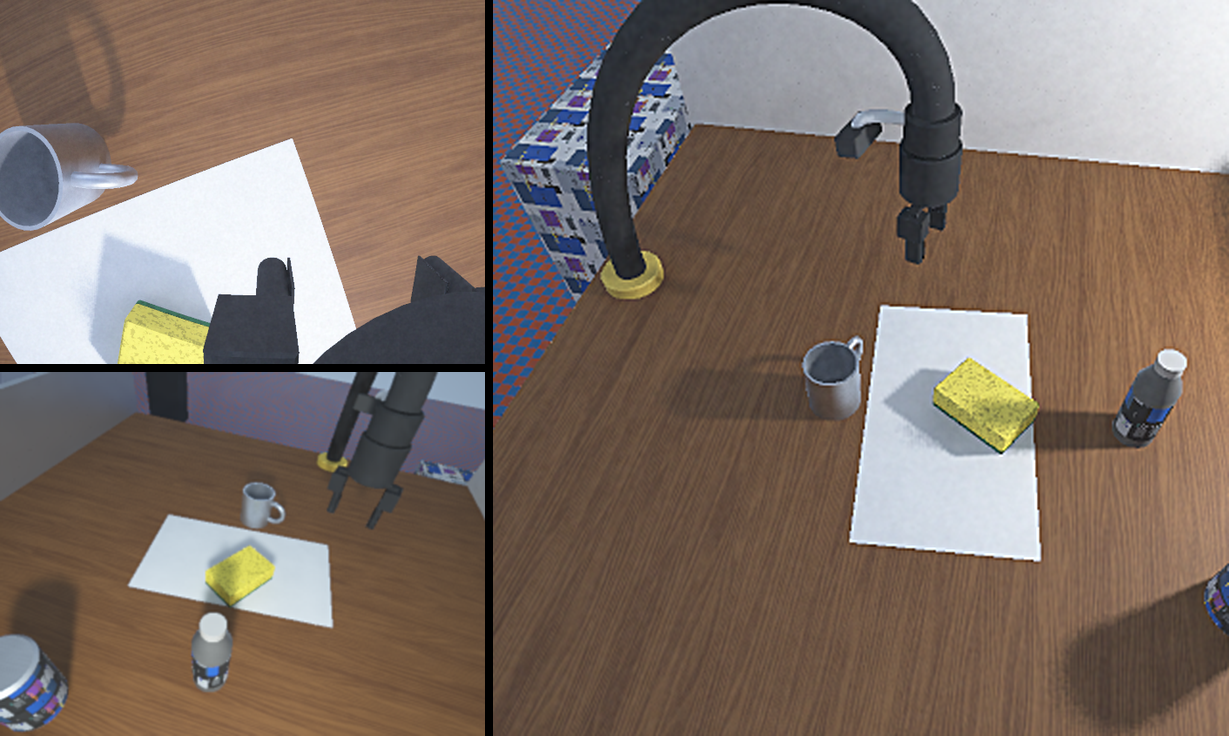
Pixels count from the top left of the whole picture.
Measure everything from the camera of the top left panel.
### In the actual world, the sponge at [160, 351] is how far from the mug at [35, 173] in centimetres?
17.7 cm

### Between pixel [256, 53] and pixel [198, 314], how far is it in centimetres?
21.8 cm

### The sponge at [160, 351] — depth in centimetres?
26.9 cm

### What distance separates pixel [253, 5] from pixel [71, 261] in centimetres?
26.4 cm

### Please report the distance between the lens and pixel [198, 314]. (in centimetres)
29.9 cm

